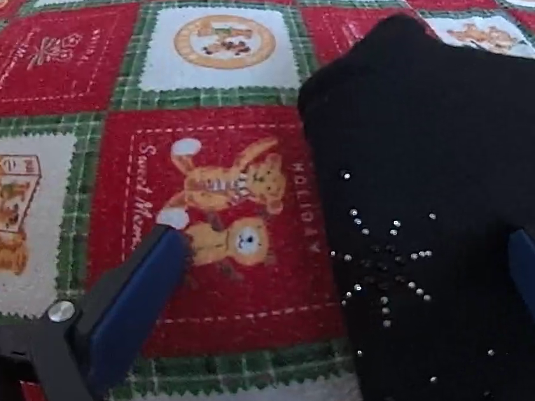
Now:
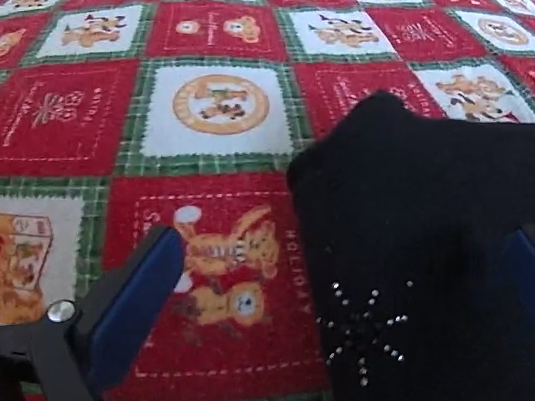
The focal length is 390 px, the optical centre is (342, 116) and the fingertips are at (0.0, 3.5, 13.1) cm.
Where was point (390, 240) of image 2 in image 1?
[408, 170]
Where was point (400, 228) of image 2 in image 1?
[419, 157]
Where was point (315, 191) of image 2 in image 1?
[326, 119]
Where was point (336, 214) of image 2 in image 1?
[350, 142]
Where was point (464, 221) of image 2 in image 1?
[481, 157]
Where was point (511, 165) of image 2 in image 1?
[530, 104]
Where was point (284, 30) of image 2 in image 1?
out of view
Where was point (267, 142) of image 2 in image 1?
[273, 76]
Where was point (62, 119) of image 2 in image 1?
[58, 60]
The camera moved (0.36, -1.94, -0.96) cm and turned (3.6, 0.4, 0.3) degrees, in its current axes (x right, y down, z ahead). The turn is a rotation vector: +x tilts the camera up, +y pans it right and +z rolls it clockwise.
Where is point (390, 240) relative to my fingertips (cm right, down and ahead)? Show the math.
In image 1: (408, 170)
Lens distortion: too large to triangulate
Estimated depth ≈ 13.3 cm
Right of the camera ≈ 1.7 cm
Down from the camera ≈ 4.4 cm
Offset = (right, down, depth) − fingertips = (1.7, 4.4, 13.3) − (0.0, 3.5, 13.1) = (1.7, 0.9, 0.2) cm
Would the fingertips close on that exact spot? yes
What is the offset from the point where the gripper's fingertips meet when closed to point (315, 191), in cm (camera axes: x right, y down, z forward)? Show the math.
In image 1: (326, 119)
Lens distortion: small
Without the rotation = (326, 119) rotated by (-3.6, -0.4, -0.3) degrees = (323, 144)
Parallax in y = 144 − 191 = -47 px
Pixels from centre = 144 − 116 = 28 px
Depth = (focal length × move down − pixels from centre × move ahead) ÷ parallax = (390 × (-1.94) − 28 × (-0.96)) ÷ (-47) = (-756.6 − (-26.88)) ÷ (-47) = -729.72 ÷ (-47) = 15.5 cm
Right of the camera = (x − centre x) × depth ÷ focal length = (315 − 342) × 15.5 ÷ 390 = -1.1 cm
Down from the camera = (y − centre y) × depth ÷ focal length = (191 − 116) × 15.5 ÷ 390 = 3.0 cm
Offset = (right, down, depth) − fingertips = (-1.1, 3.0, 15.5) − (0.0, 3.5, 13.1) = (-1.1, -0.5, 2.4) cm
Would the fingertips close on that exact spot? no
